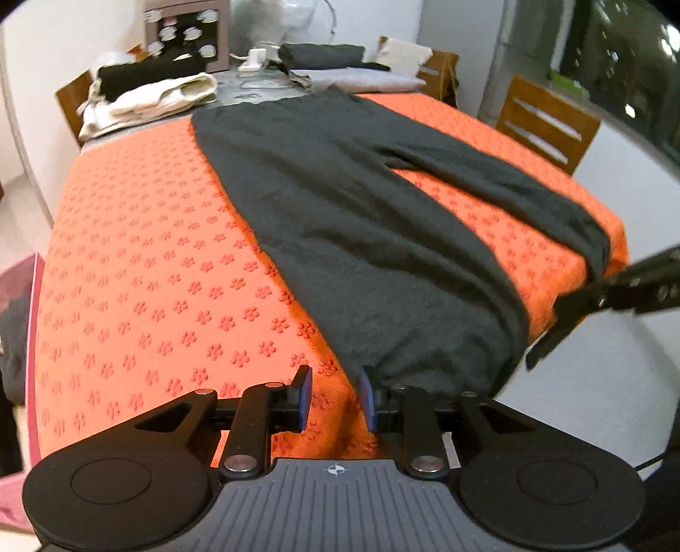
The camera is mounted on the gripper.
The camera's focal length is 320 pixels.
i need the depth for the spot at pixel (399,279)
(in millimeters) 228mm
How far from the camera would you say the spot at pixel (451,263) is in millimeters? 233mm
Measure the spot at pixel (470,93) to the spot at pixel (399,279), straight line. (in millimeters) 1440mm
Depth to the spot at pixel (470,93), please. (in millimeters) 1168mm
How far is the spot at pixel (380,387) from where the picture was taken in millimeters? 110mm
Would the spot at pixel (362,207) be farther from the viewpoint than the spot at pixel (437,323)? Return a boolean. True
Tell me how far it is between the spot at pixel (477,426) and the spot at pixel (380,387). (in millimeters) 42mm
